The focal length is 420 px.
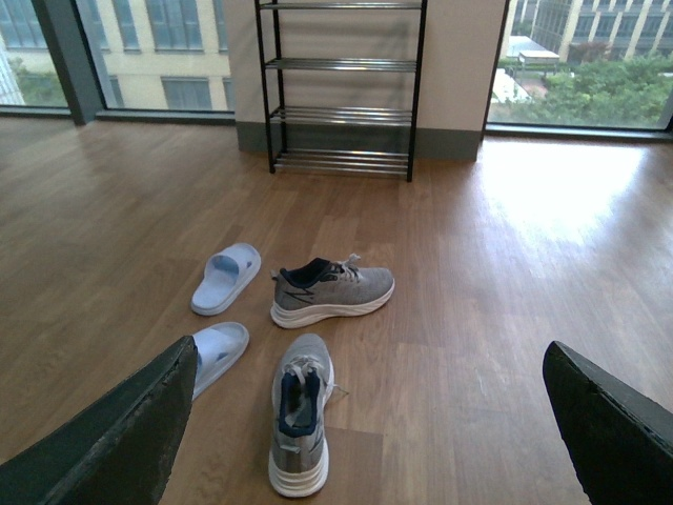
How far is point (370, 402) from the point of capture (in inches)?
26.25

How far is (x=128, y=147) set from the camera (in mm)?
1675

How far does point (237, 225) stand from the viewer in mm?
1151

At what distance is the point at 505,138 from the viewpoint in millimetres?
1768

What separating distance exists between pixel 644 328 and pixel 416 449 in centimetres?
54.7

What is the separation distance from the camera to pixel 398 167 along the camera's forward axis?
1.49 m

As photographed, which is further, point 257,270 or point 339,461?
point 257,270

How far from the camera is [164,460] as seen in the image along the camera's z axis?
85 millimetres

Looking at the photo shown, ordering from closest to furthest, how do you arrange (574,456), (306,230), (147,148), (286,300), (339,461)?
(574,456)
(339,461)
(286,300)
(306,230)
(147,148)

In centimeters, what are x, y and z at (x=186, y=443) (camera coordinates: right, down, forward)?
(-21.8, 27.1, 60.6)

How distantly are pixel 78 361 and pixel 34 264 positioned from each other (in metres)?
0.40

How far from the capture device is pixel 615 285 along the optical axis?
93.2cm

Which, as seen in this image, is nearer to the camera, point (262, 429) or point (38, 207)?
point (262, 429)

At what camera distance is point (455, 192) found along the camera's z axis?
4.404 ft

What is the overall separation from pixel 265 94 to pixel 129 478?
4.926 ft

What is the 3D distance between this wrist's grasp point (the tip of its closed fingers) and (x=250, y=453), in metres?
0.57

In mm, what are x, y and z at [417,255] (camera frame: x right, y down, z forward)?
(199, -6, 1028)

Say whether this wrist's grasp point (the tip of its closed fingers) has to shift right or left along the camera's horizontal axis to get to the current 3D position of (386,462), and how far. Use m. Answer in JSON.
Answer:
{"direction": "right", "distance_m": 0.062}

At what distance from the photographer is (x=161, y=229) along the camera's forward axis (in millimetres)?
1127

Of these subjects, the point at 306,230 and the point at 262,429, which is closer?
the point at 262,429

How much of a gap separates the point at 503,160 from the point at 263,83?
3.002ft

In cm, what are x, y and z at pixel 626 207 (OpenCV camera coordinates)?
(87.9, -15.1, 125.9)

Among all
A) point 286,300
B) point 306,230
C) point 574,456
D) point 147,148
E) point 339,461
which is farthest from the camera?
point 147,148

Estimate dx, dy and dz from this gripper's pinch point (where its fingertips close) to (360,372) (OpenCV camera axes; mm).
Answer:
(32, 174, 615)

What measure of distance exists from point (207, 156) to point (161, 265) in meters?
0.74

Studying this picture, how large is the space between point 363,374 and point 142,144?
4.762ft

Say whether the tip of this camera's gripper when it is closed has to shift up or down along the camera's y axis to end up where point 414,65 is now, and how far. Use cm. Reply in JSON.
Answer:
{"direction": "up", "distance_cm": 62.9}
